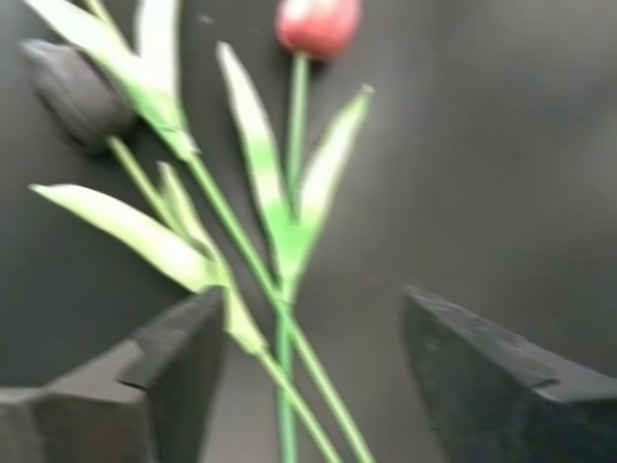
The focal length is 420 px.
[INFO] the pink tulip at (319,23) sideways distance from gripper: Right: 0.7 cm.
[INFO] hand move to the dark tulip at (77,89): Left: 9.1 cm / up: 5.4 cm / forward: 7.7 cm.
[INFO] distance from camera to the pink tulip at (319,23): 18.9 cm.
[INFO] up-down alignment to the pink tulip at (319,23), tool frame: Up: 8.1 cm.
